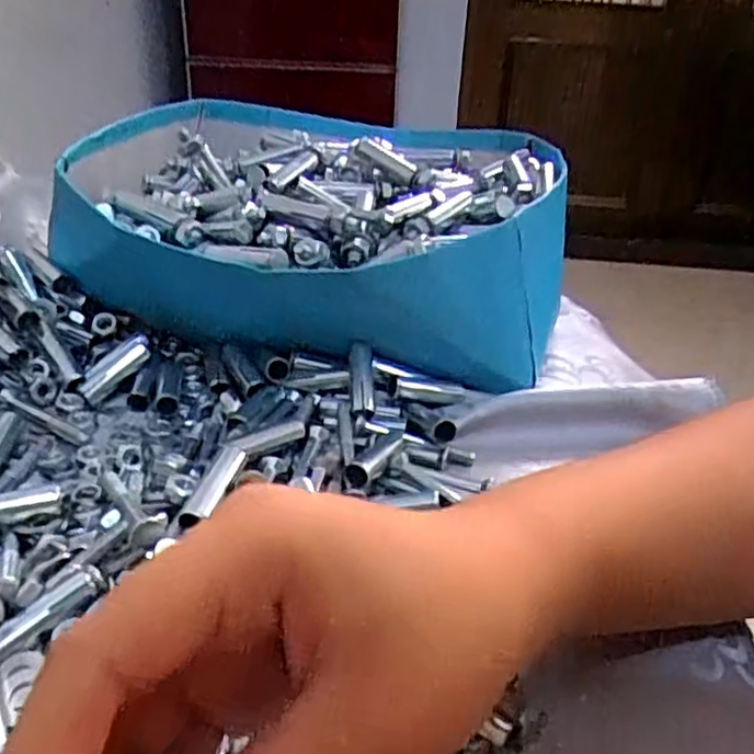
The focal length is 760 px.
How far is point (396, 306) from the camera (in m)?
0.423
